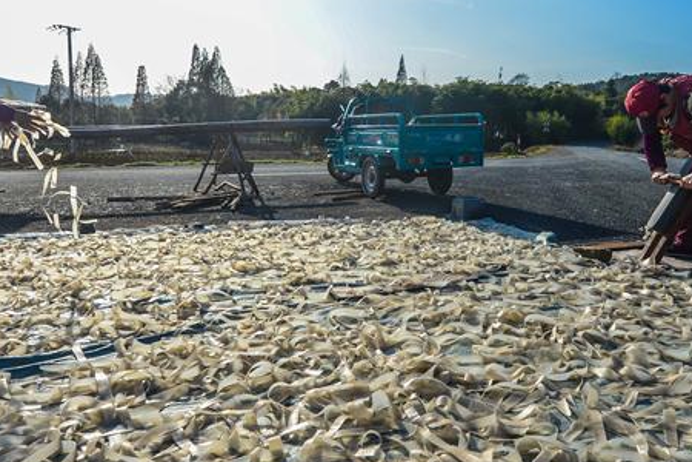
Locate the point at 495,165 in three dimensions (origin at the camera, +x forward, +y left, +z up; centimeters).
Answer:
(1886, -474, 206)

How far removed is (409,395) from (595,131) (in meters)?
38.4

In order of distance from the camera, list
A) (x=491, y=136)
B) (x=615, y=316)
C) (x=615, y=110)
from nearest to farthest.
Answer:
(x=615, y=316) < (x=491, y=136) < (x=615, y=110)

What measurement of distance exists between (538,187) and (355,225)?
6.04 m

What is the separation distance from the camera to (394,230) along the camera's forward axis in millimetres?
7653

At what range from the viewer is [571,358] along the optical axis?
3.36 meters

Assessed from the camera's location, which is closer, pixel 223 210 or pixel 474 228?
pixel 474 228

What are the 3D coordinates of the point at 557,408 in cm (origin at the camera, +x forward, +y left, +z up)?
(283, -100, -83)

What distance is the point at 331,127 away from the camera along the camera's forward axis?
1257 cm

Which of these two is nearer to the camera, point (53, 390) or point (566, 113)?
point (53, 390)

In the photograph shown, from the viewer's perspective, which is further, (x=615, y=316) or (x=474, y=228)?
(x=474, y=228)

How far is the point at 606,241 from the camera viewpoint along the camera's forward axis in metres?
7.01

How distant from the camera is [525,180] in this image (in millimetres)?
13813

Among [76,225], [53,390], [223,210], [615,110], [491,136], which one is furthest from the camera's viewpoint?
[615,110]

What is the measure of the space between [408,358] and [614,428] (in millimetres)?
1124

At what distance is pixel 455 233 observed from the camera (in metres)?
7.35

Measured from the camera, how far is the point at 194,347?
3.60 meters

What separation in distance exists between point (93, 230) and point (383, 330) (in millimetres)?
5269

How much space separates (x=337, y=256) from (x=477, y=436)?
11.7ft

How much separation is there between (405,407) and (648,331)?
1.89 m

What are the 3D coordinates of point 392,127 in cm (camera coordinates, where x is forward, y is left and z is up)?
(1009, -80, 175)

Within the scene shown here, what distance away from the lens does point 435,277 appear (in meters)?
5.11

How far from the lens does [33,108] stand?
5985 mm
